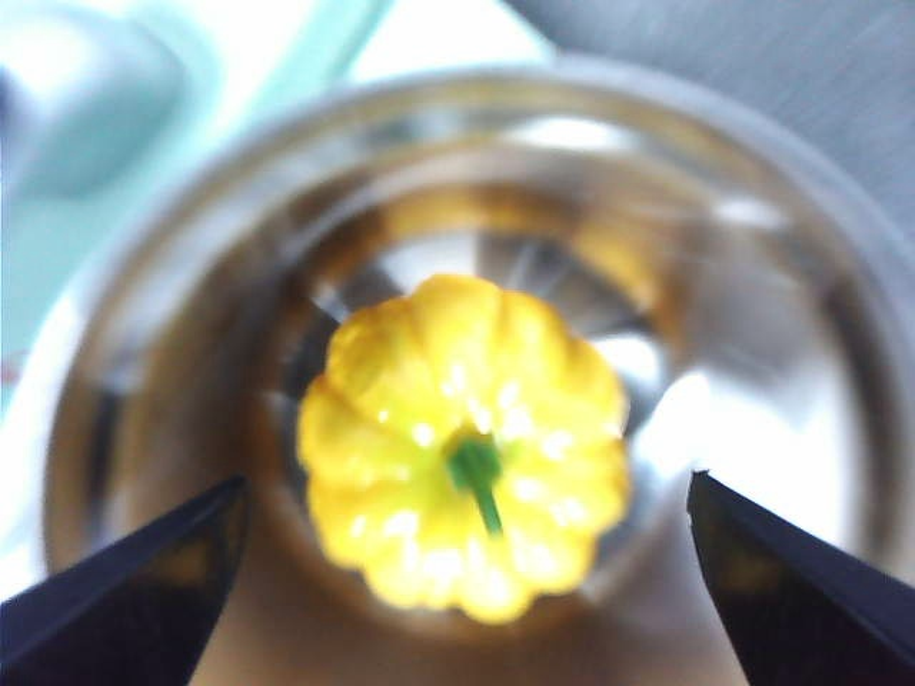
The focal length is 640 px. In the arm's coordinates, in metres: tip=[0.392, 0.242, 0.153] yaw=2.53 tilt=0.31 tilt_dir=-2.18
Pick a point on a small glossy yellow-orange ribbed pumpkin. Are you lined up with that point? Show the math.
Small glossy yellow-orange ribbed pumpkin: pixel (466, 439)
Going straight down, the gripper lands at: (473, 476)
Offset right in the picture: about -0.002 m
Offset up in the picture: about 0.008 m
Picture right, in the arm's axes = (cos(yaw), sin(yaw)) = (cos(2.53), sin(2.53)) = (-0.819, 0.574)
Picture up, in the arm's axes = (-sin(yaw), cos(yaw)) = (-0.574, -0.819)
Move = offset right * picture right + offset up * picture up = -0.002 * (-0.819, 0.574) + 0.008 * (-0.574, -0.819) = (-0.003, -0.008) m
New position = tip + move = (0.392, 0.242) + (-0.003, -0.008) = (0.389, 0.234) m
Length of the move = sqrt((-0.003)^2 + (-0.008)^2) = 0.009 m
Lined up (within 0.02 m)? 0.009 < 0.02, so yes
